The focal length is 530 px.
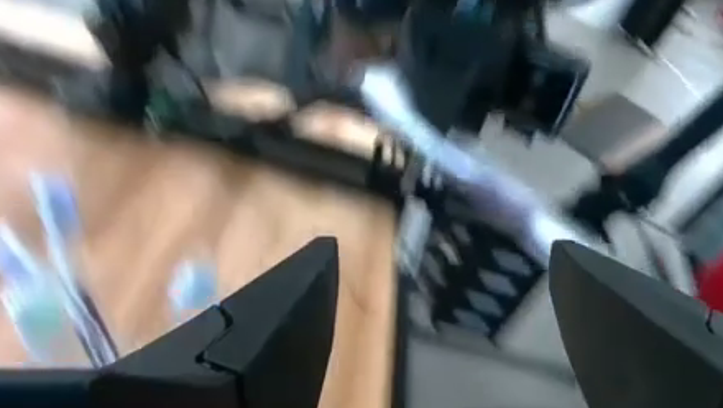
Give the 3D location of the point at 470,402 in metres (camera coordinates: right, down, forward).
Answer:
(0.328, 0.590, 1.600)

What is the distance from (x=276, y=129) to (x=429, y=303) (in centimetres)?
33.8

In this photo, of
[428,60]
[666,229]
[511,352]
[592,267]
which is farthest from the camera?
[666,229]

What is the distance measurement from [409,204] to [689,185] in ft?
10.276

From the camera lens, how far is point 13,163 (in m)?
0.544

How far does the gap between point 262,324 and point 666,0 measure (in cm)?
504.3

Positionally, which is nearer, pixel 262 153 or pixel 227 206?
pixel 227 206

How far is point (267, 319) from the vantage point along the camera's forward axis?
7.2cm

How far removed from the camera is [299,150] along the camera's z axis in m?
0.687

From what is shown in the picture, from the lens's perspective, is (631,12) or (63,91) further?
(631,12)

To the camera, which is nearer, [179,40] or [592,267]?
[592,267]

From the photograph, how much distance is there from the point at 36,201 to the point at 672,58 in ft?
16.939

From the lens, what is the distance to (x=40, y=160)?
22.01 inches

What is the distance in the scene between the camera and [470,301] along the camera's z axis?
0.768m

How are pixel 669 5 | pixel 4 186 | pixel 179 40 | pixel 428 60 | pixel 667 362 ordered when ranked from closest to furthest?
1. pixel 667 362
2. pixel 428 60
3. pixel 4 186
4. pixel 179 40
5. pixel 669 5

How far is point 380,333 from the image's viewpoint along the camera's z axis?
1.752 feet

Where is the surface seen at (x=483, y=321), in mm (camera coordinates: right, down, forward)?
(181, 172, 782)

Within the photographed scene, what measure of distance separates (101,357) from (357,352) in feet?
0.700

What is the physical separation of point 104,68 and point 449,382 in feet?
4.347

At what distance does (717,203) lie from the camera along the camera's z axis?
7.134 feet

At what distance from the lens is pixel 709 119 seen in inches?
23.67

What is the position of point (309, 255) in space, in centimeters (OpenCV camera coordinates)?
(-0.9, 0.9, 9.5)

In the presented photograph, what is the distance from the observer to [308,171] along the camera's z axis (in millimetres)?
675
